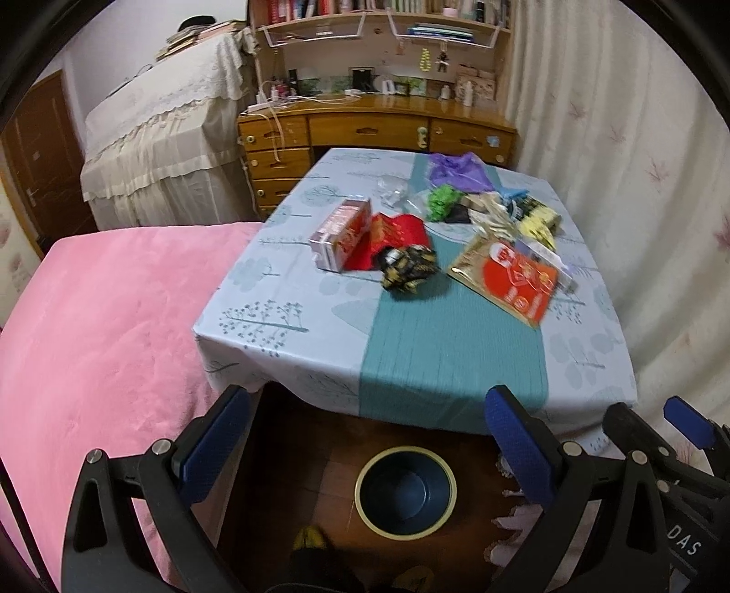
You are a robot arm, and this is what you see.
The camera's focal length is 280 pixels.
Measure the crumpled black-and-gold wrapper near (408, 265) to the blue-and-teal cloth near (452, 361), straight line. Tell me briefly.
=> 0.123 metres or so.
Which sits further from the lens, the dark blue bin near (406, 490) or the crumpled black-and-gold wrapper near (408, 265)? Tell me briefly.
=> The dark blue bin, by depth.
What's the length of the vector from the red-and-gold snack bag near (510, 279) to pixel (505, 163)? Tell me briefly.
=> My estimate is 0.854 metres.
